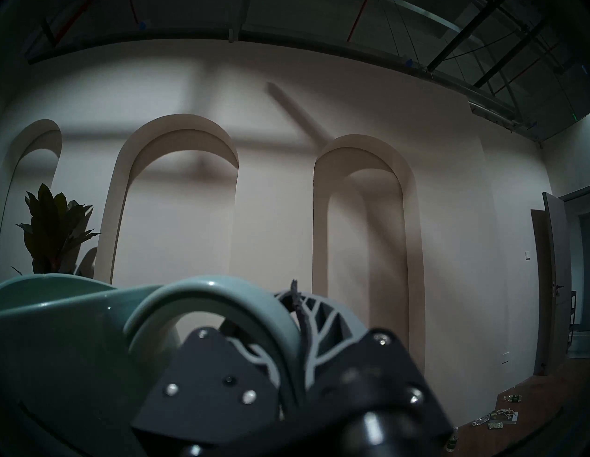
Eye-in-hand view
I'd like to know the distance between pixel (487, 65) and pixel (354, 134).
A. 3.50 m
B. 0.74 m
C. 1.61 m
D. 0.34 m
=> A. 3.50 m
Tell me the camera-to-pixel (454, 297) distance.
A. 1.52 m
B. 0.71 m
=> A. 1.52 m
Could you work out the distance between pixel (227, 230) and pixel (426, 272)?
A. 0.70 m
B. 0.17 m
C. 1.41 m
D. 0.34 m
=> C. 1.41 m
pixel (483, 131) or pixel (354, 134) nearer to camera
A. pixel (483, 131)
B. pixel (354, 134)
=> B. pixel (354, 134)
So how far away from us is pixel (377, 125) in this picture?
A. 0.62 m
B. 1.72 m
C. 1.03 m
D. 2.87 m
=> B. 1.72 m
